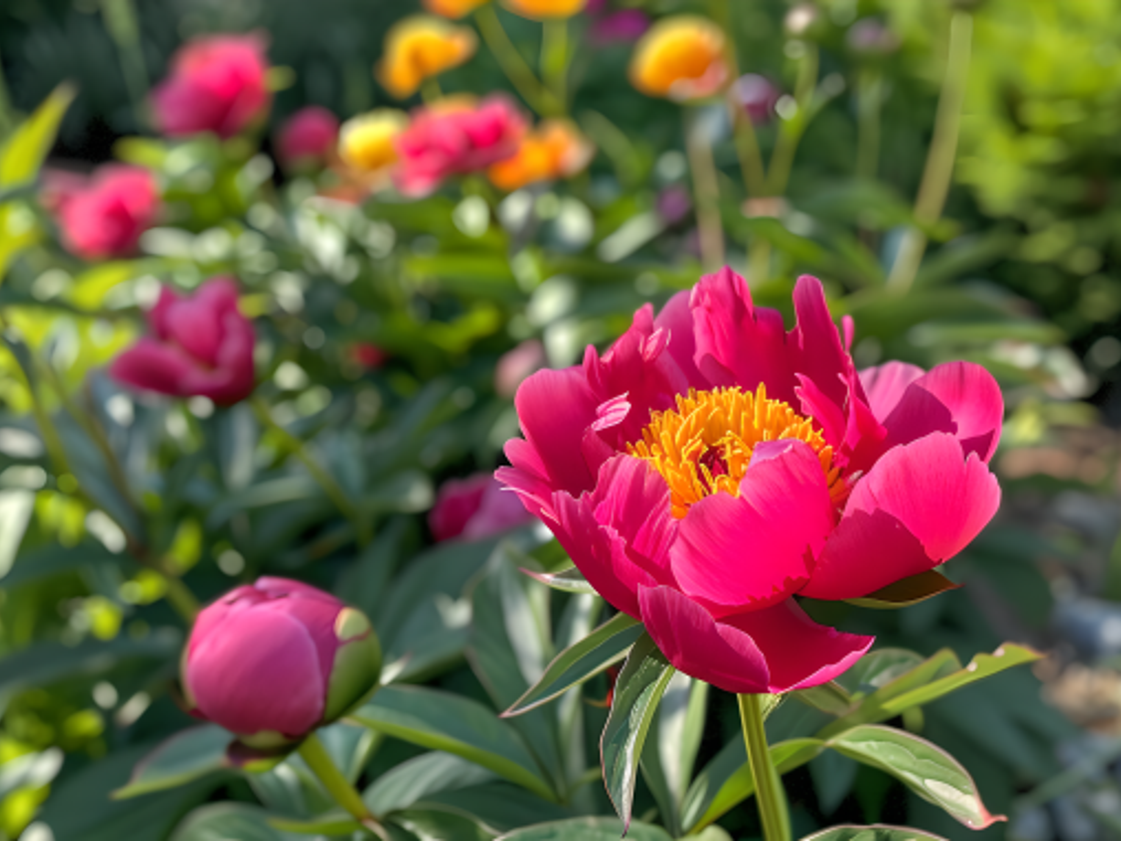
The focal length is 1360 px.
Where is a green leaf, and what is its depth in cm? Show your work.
Location: (453, 731)
Edges: (371, 698), (554, 793)
Span in the image = sqrt((554 - 371)**2 + (793 - 698)**2) = 206 px
True span ~ 6.0 cm
Distance from the camera = focal length * true span / span in the image = 1360 * 6.0 / 206 = 39.6 cm
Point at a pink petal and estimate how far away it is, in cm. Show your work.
Location: (749, 645)
Edges: (645, 623), (857, 661)
Span in the image = sqrt((857 - 645)**2 + (661 - 623)**2) = 215 px
True span ~ 4.4 cm
Distance from the camera = focal length * true span / span in the image = 1360 * 4.4 / 215 = 27.8 cm
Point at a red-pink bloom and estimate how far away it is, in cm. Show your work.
Location: (751, 477)
Edges: (499, 473), (998, 486)
Span in the image = sqrt((998 - 499)**2 + (486 - 473)**2) = 499 px
True span ~ 11.1 cm
Distance from the camera = focal length * true span / span in the image = 1360 * 11.1 / 499 = 30.3 cm
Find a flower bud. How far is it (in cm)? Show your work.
Location: (279, 663)
Edges: (184, 676), (378, 647)
Span in the image = sqrt((378 - 184)**2 + (676 - 647)**2) = 196 px
True span ~ 5.2 cm
Distance from the camera = focal length * true span / span in the image = 1360 * 5.2 / 196 = 36.1 cm
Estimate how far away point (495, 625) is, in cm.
44.1
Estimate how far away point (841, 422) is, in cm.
32.0
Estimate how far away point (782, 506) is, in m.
0.286
